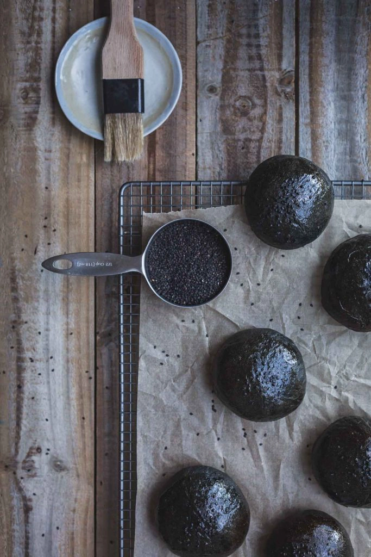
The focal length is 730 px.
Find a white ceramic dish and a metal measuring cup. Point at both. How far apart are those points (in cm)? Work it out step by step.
White ceramic dish: at (89, 82), depth ≈ 67.4 cm
Metal measuring cup: at (126, 261), depth ≈ 64.6 cm
Offset across the image ≈ 17.0 cm
Depth offset = 67.4 − 64.6 = 2.8 cm
Distance = √(offset across the image² + depth offset²) = √(17.0² + 2.8²) = 17.2 cm
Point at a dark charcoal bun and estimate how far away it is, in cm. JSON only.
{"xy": [288, 202], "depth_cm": 62.6}
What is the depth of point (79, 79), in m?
0.675
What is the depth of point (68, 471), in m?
0.689
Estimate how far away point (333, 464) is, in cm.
63.3
